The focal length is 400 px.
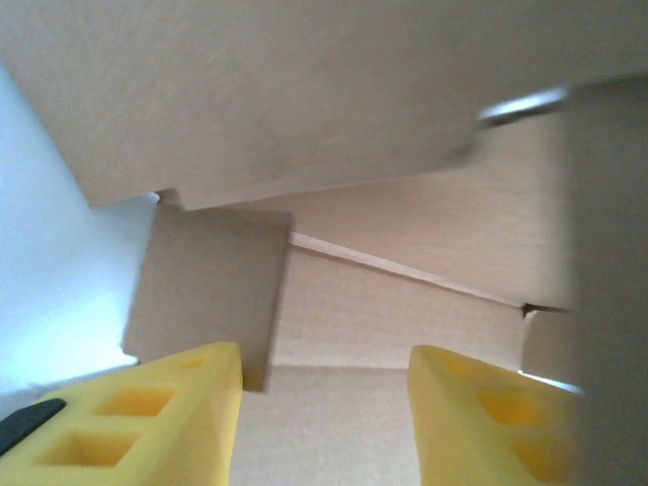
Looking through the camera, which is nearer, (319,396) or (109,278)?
(109,278)

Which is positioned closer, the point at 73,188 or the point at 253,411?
the point at 73,188

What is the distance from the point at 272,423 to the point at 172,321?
64 millimetres

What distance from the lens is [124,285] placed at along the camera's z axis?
113 millimetres

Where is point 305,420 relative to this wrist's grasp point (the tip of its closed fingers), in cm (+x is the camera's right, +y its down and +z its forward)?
(-0.8, 4.2, 6.3)

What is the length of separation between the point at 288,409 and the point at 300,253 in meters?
0.06

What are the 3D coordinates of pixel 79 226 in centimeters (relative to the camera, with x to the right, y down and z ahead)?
(-6.6, -0.4, 10.7)

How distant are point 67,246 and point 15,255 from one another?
0.037ft

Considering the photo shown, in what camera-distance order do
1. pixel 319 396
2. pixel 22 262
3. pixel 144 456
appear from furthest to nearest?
pixel 319 396 > pixel 22 262 > pixel 144 456

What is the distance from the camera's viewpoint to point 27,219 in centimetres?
10.0

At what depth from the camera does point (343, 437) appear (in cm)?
17.3

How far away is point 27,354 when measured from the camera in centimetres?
9.9

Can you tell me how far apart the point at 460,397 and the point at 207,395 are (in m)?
0.04

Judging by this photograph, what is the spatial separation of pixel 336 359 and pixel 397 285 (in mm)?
48

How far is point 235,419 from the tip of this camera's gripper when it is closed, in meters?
0.03

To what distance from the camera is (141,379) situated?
0.238ft

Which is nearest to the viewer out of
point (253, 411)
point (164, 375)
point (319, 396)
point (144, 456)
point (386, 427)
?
point (144, 456)

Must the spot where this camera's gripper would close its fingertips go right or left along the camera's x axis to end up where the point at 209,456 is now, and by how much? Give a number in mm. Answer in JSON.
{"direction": "left", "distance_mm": 22}

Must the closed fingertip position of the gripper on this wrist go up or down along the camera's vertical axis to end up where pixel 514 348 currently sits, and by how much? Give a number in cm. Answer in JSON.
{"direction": "down", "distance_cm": 4.7}

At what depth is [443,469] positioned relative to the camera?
7.0 cm

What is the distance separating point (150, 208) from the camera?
11.8cm

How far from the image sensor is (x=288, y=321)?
0.15m

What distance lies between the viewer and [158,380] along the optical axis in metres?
0.07

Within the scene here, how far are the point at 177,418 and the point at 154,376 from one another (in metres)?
0.02

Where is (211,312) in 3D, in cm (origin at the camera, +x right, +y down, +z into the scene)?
(-3.0, 1.9, 10.7)

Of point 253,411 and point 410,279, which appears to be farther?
point 410,279

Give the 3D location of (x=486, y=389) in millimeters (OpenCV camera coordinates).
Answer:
(30, 27, 71)
